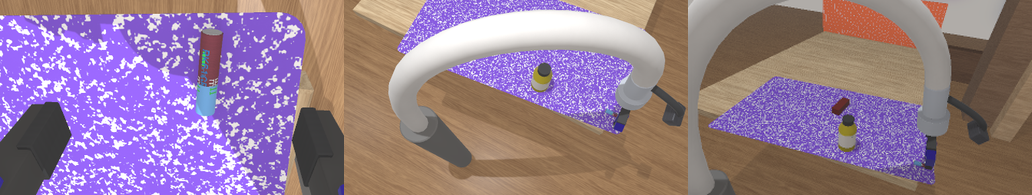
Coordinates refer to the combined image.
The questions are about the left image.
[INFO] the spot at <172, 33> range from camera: 15.0 cm.
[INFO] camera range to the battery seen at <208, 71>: 14.3 cm.
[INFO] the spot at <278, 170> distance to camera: 17.5 cm.
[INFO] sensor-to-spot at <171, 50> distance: 15.4 cm.
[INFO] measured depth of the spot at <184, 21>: 14.5 cm.
